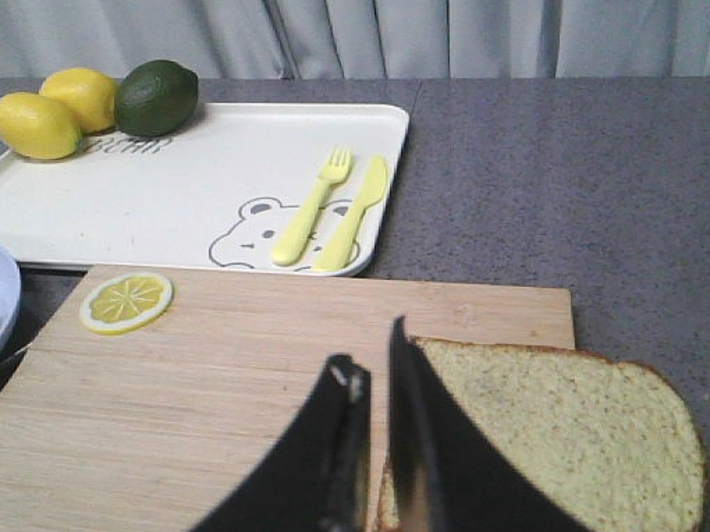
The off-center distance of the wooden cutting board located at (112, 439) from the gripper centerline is 13.7 cm left.
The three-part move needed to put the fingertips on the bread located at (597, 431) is 10.6 cm right, 13.9 cm down and 17.2 cm forward.
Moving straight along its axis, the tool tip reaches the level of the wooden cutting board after 20.1 cm.
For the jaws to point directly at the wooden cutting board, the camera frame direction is down.
